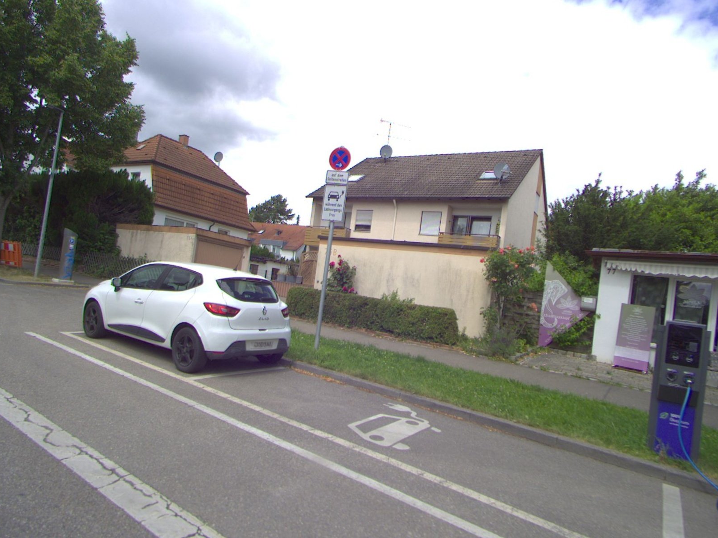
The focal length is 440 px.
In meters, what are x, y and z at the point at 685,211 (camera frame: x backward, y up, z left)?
(-17.89, 2.19, -13.06)

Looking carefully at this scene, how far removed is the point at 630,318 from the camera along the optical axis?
10267mm

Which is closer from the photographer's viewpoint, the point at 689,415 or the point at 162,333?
the point at 689,415

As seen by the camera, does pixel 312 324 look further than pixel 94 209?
No

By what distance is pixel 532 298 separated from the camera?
39.8 feet

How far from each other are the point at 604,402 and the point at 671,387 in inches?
85.8

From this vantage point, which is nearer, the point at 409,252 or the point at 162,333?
the point at 162,333

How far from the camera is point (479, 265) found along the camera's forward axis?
464 inches

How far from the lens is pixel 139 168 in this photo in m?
28.8

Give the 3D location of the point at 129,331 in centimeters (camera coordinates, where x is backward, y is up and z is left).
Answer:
(-678, -93, 353)

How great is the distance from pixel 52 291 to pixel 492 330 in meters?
12.9

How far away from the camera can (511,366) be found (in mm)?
9021

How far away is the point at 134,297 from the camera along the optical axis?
269 inches

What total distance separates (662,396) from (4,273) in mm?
19863

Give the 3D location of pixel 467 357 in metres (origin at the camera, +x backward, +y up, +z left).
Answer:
(-9.55, -1.86, -2.35)

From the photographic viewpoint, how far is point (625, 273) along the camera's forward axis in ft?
35.5

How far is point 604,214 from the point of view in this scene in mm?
17911

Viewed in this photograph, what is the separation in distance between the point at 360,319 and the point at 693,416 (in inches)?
313

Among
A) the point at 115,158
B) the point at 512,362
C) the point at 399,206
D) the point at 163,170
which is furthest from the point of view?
the point at 163,170

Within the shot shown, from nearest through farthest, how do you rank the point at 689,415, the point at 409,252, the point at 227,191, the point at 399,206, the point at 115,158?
the point at 689,415 < the point at 409,252 < the point at 115,158 < the point at 399,206 < the point at 227,191

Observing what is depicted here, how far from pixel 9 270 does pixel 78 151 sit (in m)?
5.23

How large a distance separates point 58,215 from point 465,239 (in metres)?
19.8

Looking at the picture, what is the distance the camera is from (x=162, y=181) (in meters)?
28.2
